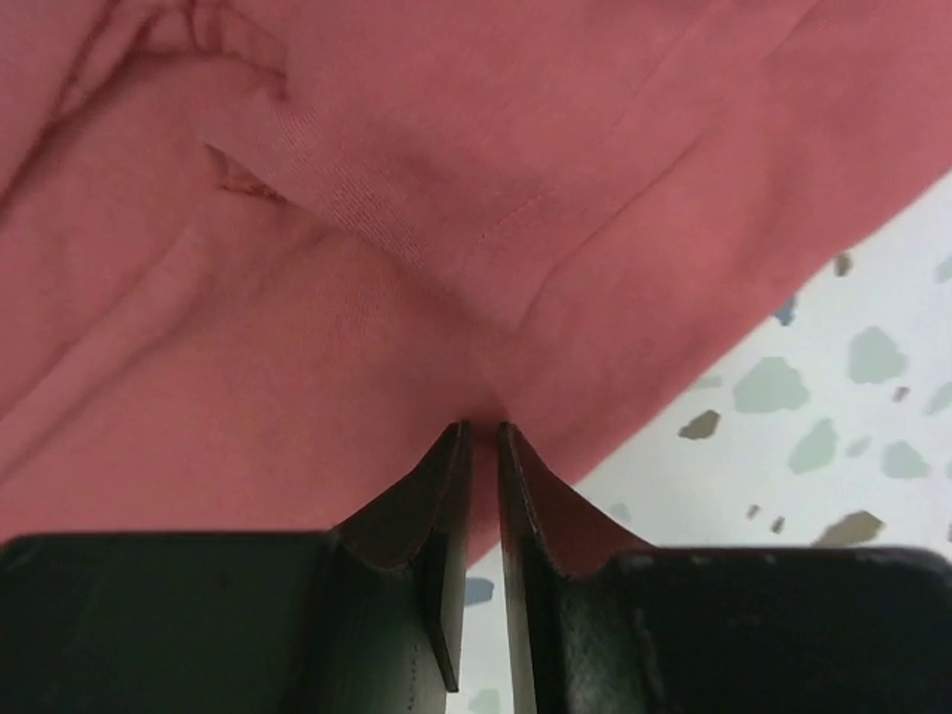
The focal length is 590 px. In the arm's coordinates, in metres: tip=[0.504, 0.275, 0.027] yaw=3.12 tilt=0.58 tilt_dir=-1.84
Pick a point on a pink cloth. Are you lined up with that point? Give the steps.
Pink cloth: at (313, 231)
Spot straight below the gripper: (479, 429)
Gap right in the image ~ -0.038 m
Gap up in the image ~ 0.051 m
Image right, in the arm's axes = (cos(yaw), sin(yaw)) = (cos(3.12), sin(3.12)) = (-1.000, 0.022)
Image up, in the arm's axes = (-sin(yaw), cos(yaw)) = (-0.022, -1.000)
Move = gap right * image right + gap up * image up = -0.038 * (-1.000, 0.022) + 0.051 * (-0.022, -1.000) = (0.037, -0.052) m
Target = tip + move = (0.504, 0.275) + (0.037, -0.052) = (0.541, 0.223) m
Length of the move = sqrt(0.037**2 + (-0.052)**2) = 0.064 m
Lined up (within 0.02 m)? 0.064 >= 0.02, so no
